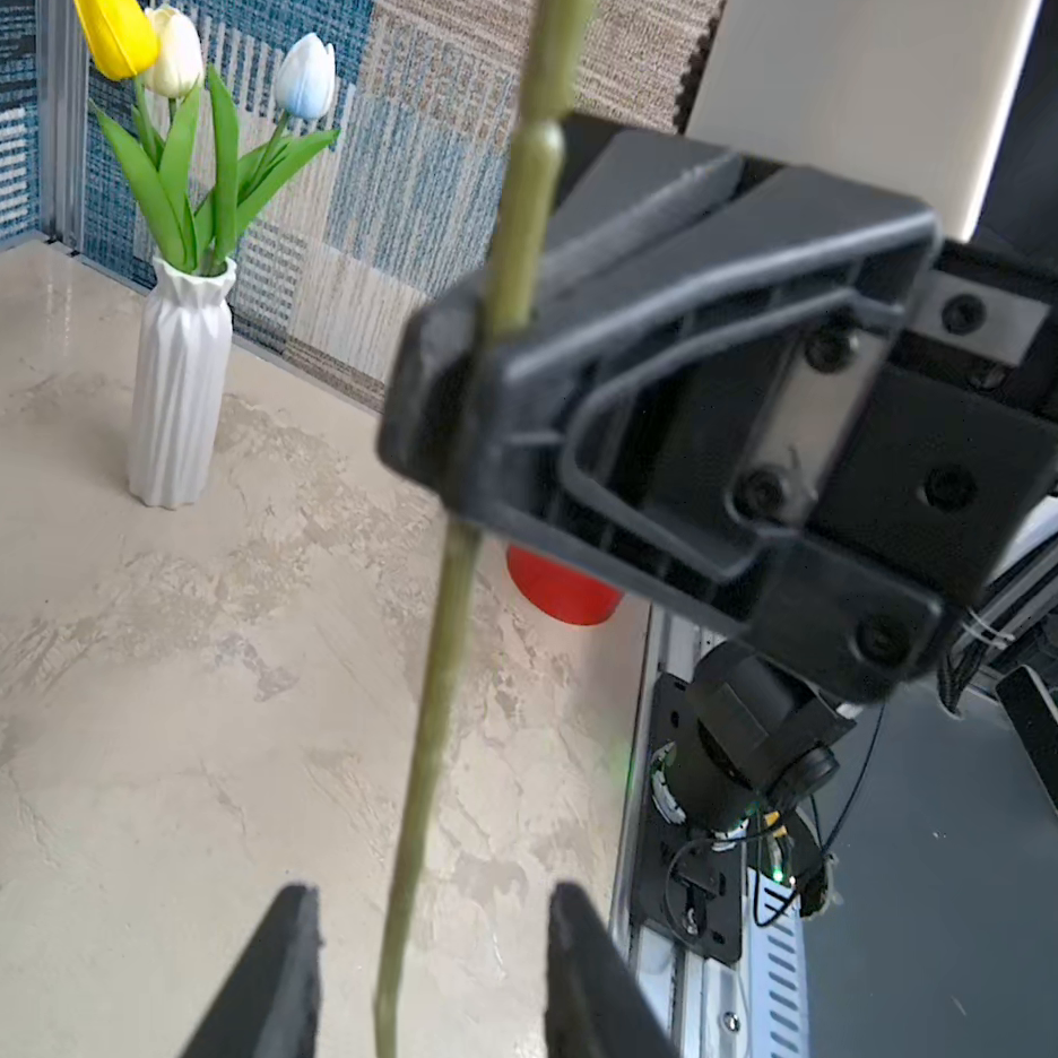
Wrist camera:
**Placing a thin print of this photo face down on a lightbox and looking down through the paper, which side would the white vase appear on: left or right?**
right

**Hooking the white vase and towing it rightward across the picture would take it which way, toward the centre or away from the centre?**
toward the centre

